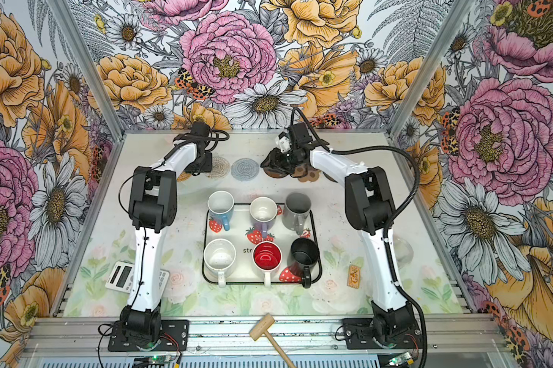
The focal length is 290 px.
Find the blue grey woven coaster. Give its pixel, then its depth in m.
(243, 169), 1.109 m
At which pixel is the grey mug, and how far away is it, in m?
(297, 203), 0.908 m
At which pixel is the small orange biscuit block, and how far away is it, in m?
(353, 280), 0.831 m
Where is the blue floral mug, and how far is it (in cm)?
(220, 203), 94.2 cm
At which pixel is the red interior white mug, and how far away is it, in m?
(267, 256), 0.871 m
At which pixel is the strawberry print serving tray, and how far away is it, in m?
(247, 242), 0.925 m
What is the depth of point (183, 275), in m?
0.854
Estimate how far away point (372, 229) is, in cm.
63.6
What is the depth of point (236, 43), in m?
0.985
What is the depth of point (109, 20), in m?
0.922
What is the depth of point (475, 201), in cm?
84.6
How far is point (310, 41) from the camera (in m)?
0.984
